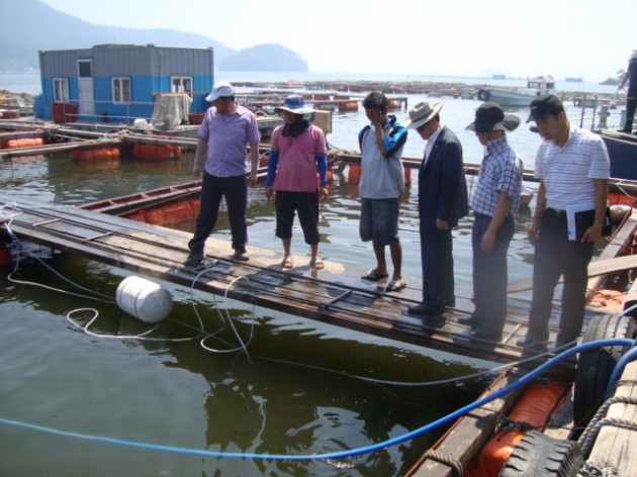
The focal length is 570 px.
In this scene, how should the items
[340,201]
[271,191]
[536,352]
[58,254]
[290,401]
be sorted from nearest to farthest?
[536,352] → [290,401] → [271,191] → [58,254] → [340,201]

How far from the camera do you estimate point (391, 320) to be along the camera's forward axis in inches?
199

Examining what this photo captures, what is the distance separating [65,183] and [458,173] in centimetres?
1390

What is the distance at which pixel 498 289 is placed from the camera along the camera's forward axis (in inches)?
177

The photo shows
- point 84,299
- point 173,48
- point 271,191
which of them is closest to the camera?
point 271,191

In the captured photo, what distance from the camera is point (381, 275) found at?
6121 mm

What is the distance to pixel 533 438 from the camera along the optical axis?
9.95ft

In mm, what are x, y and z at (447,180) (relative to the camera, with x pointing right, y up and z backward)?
(1031, 465, -4520)

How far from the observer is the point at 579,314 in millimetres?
4188

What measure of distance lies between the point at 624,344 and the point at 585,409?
0.52m

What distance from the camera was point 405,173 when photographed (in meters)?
15.0

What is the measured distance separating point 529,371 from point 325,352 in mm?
2520

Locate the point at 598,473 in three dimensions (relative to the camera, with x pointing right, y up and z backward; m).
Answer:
(1.21, -1.02, -2.45)

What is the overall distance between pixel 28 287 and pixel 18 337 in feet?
5.33

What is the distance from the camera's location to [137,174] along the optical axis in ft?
56.9

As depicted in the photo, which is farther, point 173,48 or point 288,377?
point 173,48

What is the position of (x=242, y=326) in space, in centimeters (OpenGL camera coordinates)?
(-92, -106, -678)

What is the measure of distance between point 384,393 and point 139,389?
7.64 feet

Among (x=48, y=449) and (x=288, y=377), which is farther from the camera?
(x=288, y=377)

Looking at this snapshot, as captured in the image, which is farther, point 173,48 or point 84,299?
point 173,48

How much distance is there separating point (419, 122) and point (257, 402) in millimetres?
2873

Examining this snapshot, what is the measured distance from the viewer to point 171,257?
22.4ft

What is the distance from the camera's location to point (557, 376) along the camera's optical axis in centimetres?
422
